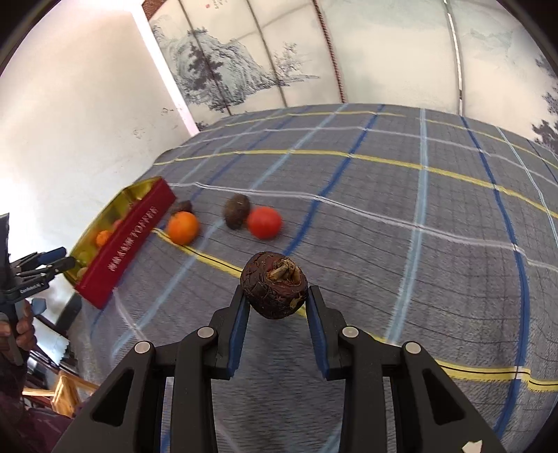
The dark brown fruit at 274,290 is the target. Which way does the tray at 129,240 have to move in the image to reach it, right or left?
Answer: right
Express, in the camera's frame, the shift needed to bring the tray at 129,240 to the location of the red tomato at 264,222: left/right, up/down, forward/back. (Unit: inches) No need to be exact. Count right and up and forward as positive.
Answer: 8, 1, -3
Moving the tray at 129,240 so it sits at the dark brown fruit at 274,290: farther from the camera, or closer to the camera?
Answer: closer
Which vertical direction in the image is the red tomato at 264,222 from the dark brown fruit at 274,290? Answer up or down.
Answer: up
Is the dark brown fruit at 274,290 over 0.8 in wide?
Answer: Yes
